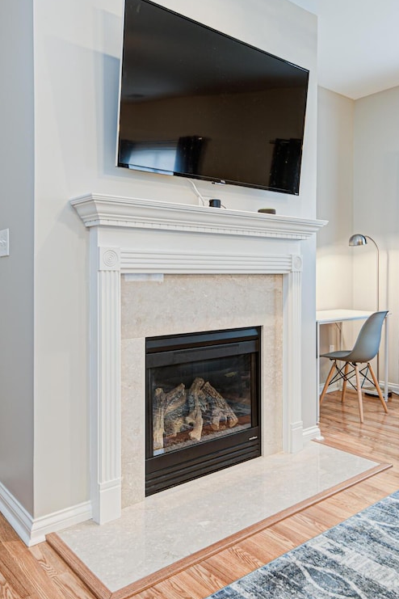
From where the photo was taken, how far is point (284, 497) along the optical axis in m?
2.31

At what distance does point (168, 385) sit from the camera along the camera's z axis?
2459 mm

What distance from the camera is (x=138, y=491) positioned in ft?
7.38

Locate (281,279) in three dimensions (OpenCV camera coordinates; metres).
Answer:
(0.49, -0.12, 2.88)

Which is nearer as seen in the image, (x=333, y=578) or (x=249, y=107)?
(x=333, y=578)

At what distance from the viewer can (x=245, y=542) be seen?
1.97 m

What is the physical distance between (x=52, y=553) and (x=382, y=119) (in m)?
4.25

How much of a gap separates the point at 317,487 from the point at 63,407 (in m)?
1.29

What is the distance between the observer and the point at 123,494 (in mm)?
2198

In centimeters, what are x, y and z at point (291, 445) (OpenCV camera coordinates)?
(54, 84, 286)

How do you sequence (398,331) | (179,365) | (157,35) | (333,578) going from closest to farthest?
(333,578) → (157,35) → (179,365) → (398,331)

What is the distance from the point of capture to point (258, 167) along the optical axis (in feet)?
8.63

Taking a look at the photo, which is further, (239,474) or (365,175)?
(365,175)

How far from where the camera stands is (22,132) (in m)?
2.01

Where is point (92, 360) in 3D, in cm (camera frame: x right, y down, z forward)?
(-46, 26, 208)

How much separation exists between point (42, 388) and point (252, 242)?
1.33 metres

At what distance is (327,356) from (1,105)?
2.89 m

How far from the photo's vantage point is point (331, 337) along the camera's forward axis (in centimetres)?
449

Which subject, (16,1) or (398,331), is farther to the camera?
(398,331)

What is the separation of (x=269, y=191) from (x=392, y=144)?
2188mm

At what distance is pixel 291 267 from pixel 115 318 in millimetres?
1216

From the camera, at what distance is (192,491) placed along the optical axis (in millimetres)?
2378

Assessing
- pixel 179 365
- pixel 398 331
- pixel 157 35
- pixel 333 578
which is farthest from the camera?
pixel 398 331
